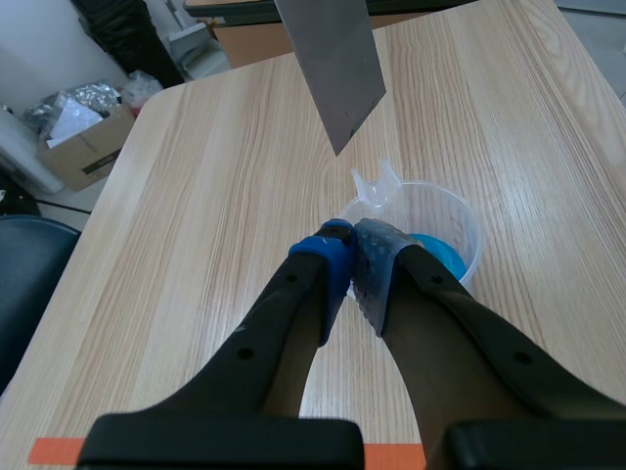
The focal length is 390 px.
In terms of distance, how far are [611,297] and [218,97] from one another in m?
0.533

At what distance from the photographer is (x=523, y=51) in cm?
42.7

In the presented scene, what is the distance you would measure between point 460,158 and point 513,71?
13.6cm

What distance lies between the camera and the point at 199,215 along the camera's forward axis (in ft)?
1.424

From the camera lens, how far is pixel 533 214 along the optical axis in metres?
0.312

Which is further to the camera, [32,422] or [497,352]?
[32,422]

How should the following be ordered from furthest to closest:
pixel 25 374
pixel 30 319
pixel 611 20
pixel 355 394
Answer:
1. pixel 611 20
2. pixel 30 319
3. pixel 25 374
4. pixel 355 394

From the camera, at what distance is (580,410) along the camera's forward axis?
5.5cm

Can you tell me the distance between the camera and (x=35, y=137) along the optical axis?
6.378 ft

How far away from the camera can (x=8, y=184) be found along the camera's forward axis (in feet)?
6.093

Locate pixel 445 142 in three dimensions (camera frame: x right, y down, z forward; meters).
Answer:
(0.130, -0.100, 0.385)

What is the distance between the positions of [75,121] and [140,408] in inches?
77.97

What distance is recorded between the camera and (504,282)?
288mm

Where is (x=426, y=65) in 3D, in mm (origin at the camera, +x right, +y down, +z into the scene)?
(135, -215, 465)

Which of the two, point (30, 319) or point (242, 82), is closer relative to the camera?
point (30, 319)

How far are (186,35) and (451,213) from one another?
94.33 inches

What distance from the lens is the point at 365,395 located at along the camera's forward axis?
0.895 feet

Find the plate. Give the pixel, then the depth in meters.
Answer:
(337, 63), 0.184 meters
